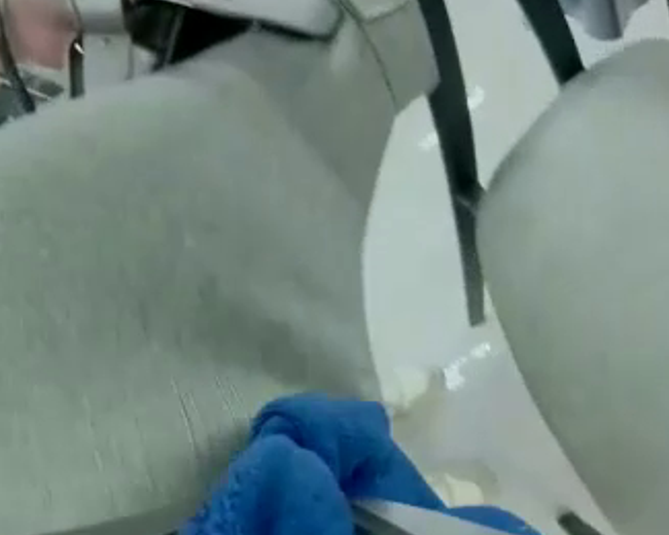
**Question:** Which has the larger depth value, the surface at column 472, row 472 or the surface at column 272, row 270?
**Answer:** surface at column 472, row 472

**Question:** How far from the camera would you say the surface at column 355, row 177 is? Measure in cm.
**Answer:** 21.3

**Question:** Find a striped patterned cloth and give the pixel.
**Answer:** can't see any striped patterned cloth

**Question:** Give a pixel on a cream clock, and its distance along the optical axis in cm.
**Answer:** no cream clock visible

